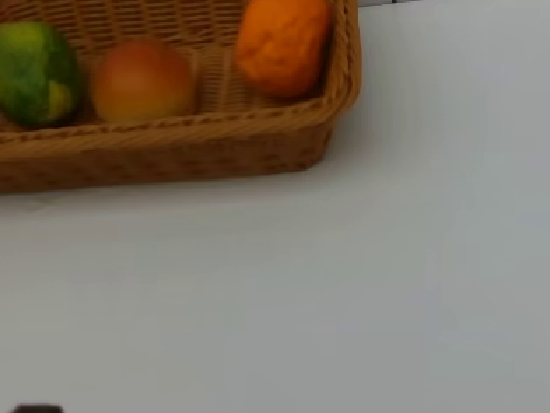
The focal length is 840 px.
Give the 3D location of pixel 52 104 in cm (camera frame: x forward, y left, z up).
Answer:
(55.7, 14.2, 6.5)

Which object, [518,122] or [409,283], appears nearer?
[409,283]

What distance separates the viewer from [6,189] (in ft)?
1.867

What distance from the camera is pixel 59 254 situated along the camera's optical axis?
53.1cm

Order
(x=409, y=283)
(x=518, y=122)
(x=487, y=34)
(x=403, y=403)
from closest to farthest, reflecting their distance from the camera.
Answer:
(x=403, y=403) → (x=409, y=283) → (x=518, y=122) → (x=487, y=34)

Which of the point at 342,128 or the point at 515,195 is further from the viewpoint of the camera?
the point at 342,128

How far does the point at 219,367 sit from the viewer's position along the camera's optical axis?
1.483ft

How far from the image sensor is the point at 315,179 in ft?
1.788

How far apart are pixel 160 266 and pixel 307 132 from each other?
11.9 cm

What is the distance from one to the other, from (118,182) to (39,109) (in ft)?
0.218

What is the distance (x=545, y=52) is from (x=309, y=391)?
32.1 cm

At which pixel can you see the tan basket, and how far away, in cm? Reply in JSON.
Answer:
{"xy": [142, 151], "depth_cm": 51.9}

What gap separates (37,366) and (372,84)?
0.978 ft

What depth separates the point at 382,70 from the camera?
61.6 cm

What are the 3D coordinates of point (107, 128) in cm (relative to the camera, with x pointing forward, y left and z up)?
(50.3, 9.8, 4.6)

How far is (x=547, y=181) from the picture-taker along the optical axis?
512mm

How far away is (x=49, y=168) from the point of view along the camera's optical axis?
53.7 centimetres

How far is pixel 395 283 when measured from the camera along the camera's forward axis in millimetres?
474
